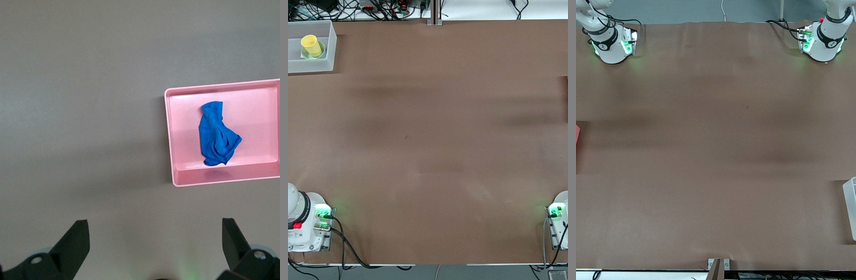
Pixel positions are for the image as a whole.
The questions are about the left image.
the cloth at pixel (215, 135) side relative to gripper (left/right):
right
Image up/down needed from the tool axis for the cloth at pixel (215, 135):
up
axial distance tip to the cloth at pixel (215, 135):
16.6 inches
